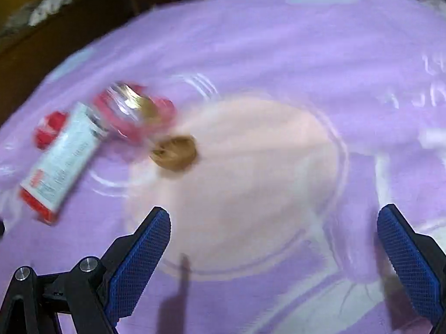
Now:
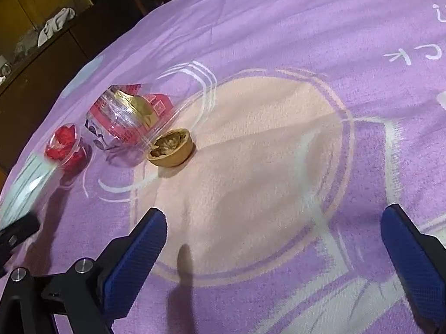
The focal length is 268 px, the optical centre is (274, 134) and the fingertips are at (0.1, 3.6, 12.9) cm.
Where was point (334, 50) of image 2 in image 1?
[331, 84]
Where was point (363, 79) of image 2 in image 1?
[356, 115]
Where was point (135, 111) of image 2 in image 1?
[141, 111]
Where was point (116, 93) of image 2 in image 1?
[125, 90]
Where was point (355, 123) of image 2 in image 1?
[350, 154]
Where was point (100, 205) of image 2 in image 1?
[93, 197]
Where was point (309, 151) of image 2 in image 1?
[307, 170]
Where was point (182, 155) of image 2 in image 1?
[185, 159]
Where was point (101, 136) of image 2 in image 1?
[102, 129]
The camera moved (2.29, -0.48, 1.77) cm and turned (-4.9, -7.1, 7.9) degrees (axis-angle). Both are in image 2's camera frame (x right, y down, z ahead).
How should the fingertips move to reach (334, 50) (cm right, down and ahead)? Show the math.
In image 1: (331, 84)
Lens distortion: small
With the camera's turn undone = (331, 84) rotated by (4.9, 7.1, -7.9) degrees = (359, 48)
Parallax in x = 359 − 334 = 25 px
Pixels from centre = 359 − 274 = 85 px
Depth = (focal length × move right − pixels from centre × move ahead) / parallax = (268 × 2.29 − 85 × 1.77) / 25 = (613.72 − 150.45) / 25 = 463.27 / 25 = 18.5 cm
Right of the camera ≈ 4.4 cm
Down from the camera ≈ -6.2 cm
From the fingertips = (right, down, depth) − fingertips = (4.4, -6.2, 18.5) − (0.1, 3.6, 12.9) = (4.3, -9.8, 5.6) cm
Between the fingers? no
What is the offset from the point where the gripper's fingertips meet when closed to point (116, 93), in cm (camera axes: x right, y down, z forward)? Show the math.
In image 1: (125, 90)
Lens distortion: too large to triangulate
Depth by eye ≈ 18.3 cm
Right of the camera ≈ -12.5 cm
Down from the camera ≈ -3.3 cm
From the fingertips = (right, down, depth) − fingertips = (-12.5, -3.3, 18.3) − (0.1, 3.6, 12.9) = (-12.6, -6.9, 5.4) cm
Between the fingers? no
